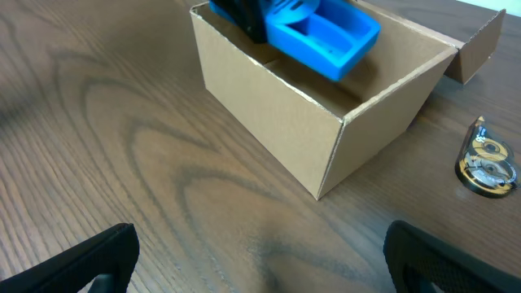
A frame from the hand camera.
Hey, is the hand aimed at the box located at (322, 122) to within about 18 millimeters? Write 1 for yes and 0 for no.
0
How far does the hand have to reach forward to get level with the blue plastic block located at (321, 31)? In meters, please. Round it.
0.14 meters
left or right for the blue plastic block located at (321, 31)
right
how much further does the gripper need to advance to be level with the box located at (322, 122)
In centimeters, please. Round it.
9 centimeters
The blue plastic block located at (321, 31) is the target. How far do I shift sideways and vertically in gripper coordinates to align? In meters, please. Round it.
right: 0.05 meters, up: 0.07 meters
